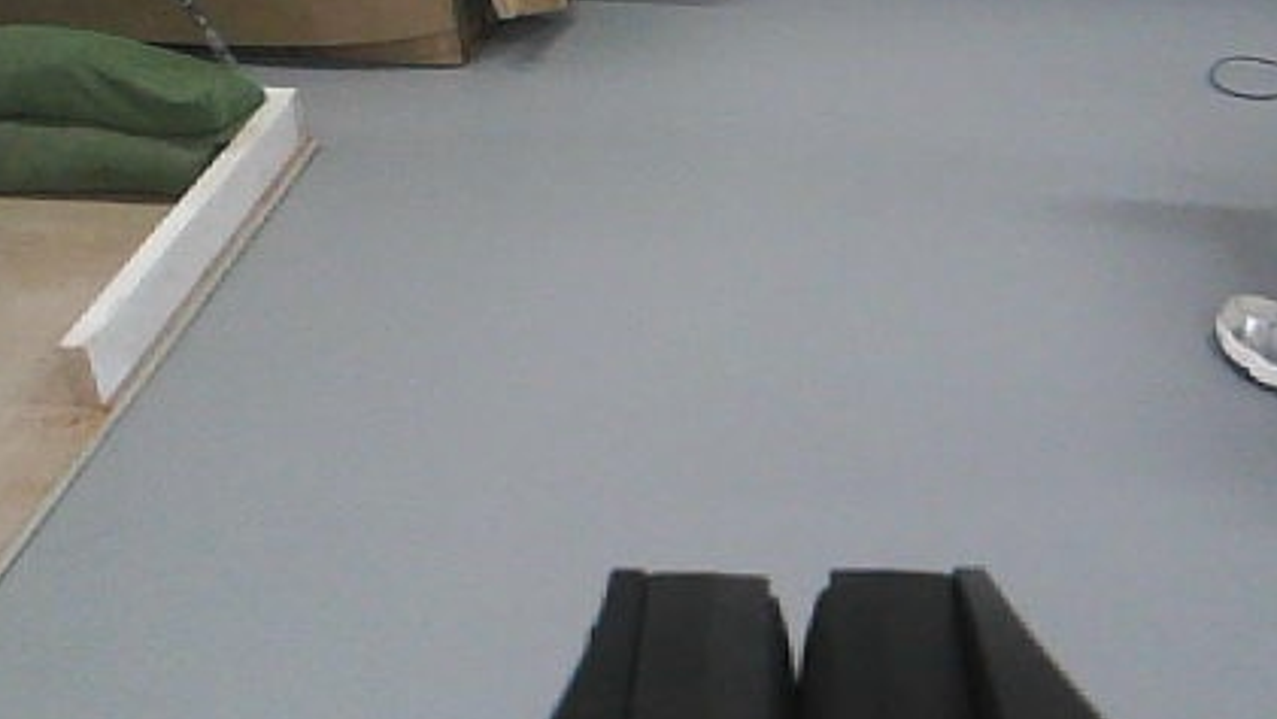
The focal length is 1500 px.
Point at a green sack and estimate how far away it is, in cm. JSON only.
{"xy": [59, 74], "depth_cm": 197.1}
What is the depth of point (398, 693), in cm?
132.3
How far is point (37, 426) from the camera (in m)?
1.612
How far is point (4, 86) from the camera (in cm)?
198.0
